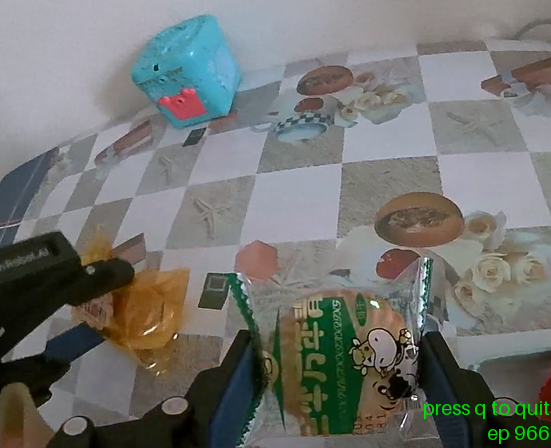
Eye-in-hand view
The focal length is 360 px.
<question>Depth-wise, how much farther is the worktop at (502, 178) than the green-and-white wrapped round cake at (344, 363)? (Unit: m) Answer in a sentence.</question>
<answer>It's 0.093 metres deeper.</answer>
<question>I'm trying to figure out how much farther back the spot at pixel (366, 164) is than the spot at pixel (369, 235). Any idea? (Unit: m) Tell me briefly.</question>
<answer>Looks like 0.032 metres.</answer>
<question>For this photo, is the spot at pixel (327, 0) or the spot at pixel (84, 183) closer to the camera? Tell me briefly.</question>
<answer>the spot at pixel (327, 0)</answer>
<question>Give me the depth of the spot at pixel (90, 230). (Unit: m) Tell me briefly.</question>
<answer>Estimated at 0.327 metres.</answer>
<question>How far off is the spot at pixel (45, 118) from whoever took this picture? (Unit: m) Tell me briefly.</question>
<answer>Looks like 0.465 metres.</answer>
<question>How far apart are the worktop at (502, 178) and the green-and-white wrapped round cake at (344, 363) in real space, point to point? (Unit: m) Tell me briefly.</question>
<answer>Around 0.171 metres.</answer>
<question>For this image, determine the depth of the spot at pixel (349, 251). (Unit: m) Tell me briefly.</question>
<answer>Depth: 0.207 metres.</answer>
